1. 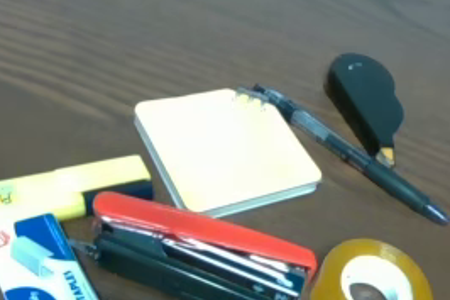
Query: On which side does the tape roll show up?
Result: Right
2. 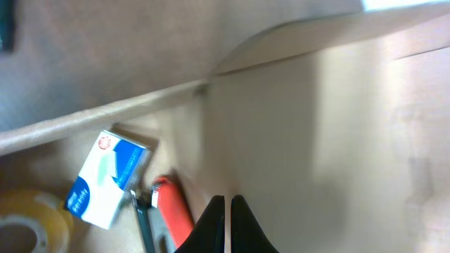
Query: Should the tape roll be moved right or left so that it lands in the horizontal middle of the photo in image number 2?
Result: Right
